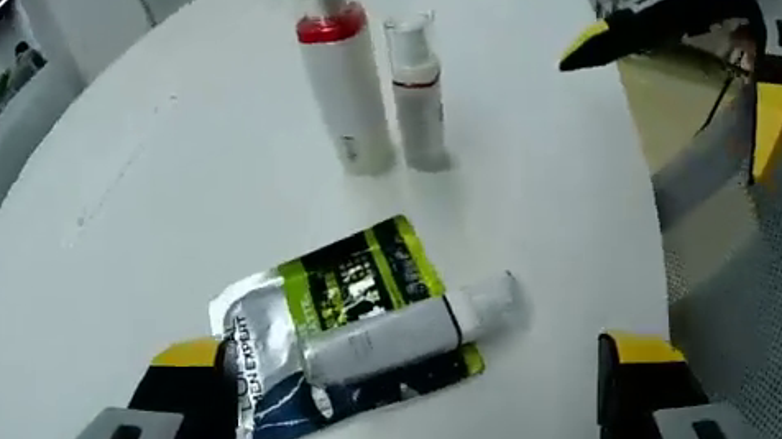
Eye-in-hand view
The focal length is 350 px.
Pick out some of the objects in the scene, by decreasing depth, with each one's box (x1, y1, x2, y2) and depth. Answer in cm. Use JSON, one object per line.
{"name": "small white bottle", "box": [384, 13, 448, 171], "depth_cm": 20.1}
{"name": "small white bottle", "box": [302, 273, 516, 386], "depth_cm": 16.0}

